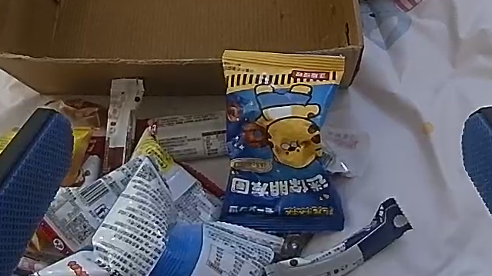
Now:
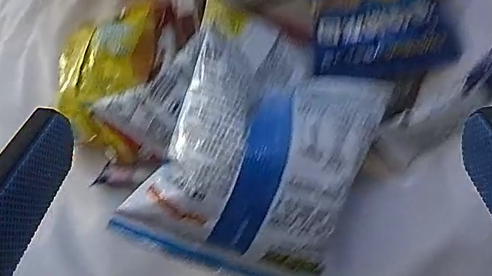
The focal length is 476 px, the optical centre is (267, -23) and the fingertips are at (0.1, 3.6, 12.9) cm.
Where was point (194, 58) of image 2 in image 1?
[129, 174]
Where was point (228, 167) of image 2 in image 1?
[146, 260]
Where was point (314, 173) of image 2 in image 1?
out of view
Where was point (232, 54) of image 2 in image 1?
[161, 181]
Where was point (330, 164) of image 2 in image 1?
out of view
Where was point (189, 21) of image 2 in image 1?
[118, 154]
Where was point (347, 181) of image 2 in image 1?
out of view
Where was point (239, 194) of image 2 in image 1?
out of view
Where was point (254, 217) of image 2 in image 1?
out of view
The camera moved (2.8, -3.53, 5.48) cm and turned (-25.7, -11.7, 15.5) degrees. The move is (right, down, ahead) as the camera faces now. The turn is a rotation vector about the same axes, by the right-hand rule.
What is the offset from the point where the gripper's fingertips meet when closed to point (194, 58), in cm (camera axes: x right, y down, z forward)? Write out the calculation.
Same point in image 1: (129, 174)
Lens distortion: too large to triangulate
Depth by eye ~ 23.3 cm
Right of the camera = (x - centre x) * depth / focal length = (194 - 267) * 23.3 / 476 = -3.6 cm
Down from the camera = (y - centre y) * depth / focal length = (58 - (-23)) * 23.3 / 476 = 4.0 cm
Offset = (right, down, depth) - fingertips = (-3.6, 4.0, 23.3) - (0.1, 3.6, 12.9) = (-3.7, 0.4, 10.4) cm
Between the fingers? no
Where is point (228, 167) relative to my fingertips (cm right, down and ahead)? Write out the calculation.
Same point in image 1: (146, 260)
Lens distortion: too large to triangulate
Depth by eye ~ 18.3 cm
Right of the camera ~ -1.6 cm
Down from the camera ~ 7.8 cm
Offset = (right, down, depth) - fingertips = (-1.6, 7.8, 18.3) - (0.1, 3.6, 12.9) = (-1.7, 4.2, 5.4) cm
Between the fingers? no
